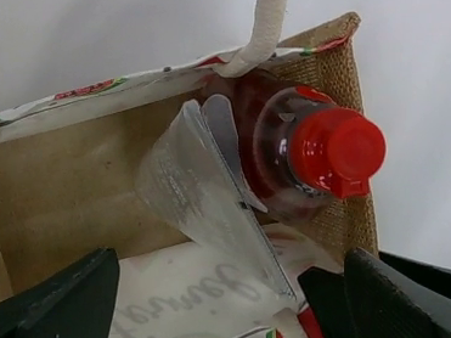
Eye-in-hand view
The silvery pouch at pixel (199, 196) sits 1.5 in from the gripper's fingertips.
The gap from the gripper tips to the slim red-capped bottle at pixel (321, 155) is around 1.8 in.
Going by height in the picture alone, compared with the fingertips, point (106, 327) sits lower.
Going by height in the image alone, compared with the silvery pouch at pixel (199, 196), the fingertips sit lower.
